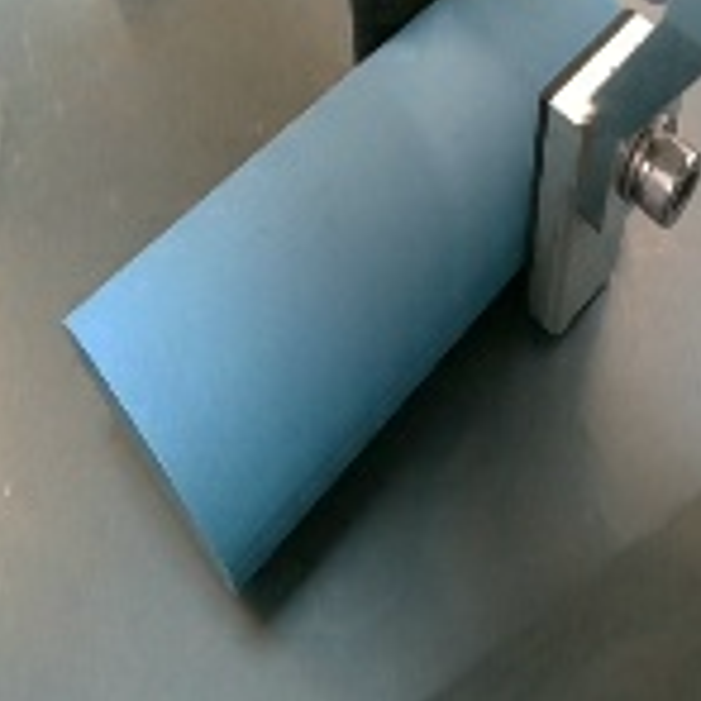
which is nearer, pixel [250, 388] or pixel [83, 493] pixel [250, 388]
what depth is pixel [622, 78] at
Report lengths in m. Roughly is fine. 0.11
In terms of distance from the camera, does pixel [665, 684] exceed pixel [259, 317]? No
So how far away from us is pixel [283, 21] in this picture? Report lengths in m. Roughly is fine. 0.18
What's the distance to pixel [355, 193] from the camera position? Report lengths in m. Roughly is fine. 0.12
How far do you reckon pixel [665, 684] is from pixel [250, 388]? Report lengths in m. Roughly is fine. 0.06
